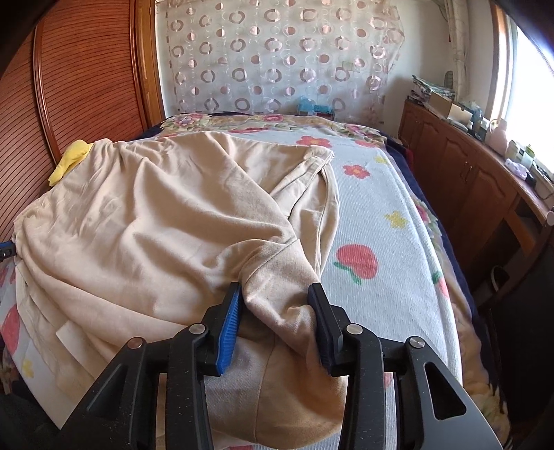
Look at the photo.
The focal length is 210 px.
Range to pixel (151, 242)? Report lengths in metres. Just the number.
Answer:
0.138
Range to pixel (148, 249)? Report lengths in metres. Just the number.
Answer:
0.136
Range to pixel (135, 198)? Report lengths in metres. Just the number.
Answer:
0.173
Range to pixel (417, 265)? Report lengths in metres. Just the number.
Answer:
0.144
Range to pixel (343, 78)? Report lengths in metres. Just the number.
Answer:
1.412
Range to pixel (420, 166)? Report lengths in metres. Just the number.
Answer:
1.330
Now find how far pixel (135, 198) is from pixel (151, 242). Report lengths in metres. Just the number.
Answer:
0.069
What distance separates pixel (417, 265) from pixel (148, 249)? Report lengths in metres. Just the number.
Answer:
0.206
